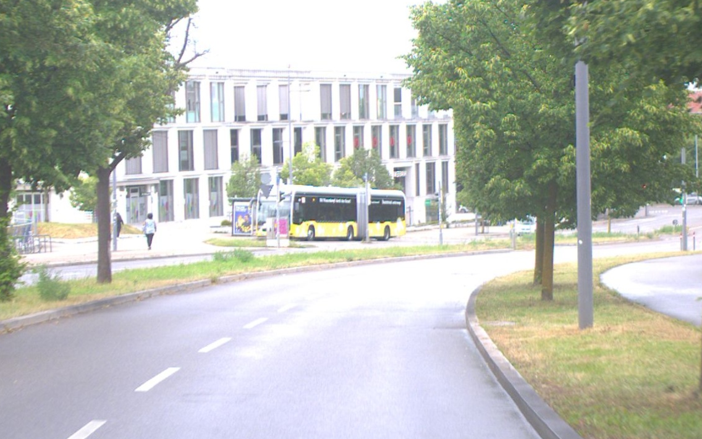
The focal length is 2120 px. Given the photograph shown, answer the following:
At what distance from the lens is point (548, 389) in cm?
1789

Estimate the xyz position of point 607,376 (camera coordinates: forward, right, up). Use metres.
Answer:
(19.41, 2.34, -1.42)

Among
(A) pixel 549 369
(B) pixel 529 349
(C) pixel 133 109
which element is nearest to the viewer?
(A) pixel 549 369

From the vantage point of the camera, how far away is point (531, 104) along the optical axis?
34254mm

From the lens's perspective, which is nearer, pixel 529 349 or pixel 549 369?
pixel 549 369

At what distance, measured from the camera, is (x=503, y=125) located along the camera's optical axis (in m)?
33.8

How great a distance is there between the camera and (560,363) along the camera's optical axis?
21.5m

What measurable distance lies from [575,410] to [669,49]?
3.41 m

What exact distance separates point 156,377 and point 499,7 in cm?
1544

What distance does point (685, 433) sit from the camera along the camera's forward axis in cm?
1423

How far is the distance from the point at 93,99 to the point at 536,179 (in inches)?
298

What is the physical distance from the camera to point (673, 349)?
22.5 meters

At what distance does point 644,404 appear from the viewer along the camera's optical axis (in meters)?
15.9

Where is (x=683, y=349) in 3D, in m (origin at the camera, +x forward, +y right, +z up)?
(22.38, 3.50, -1.36)

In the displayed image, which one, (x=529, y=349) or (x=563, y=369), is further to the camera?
(x=529, y=349)

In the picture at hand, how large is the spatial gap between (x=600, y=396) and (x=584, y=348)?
6.52 metres

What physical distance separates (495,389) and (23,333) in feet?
34.8

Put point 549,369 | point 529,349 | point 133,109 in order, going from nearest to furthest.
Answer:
point 549,369
point 529,349
point 133,109

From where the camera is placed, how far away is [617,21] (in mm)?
16258

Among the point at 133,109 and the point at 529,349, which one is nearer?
the point at 529,349

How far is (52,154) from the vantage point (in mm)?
35573

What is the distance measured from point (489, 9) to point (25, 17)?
1059cm

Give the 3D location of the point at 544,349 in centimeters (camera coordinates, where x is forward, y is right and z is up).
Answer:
(2349, 214, -143)
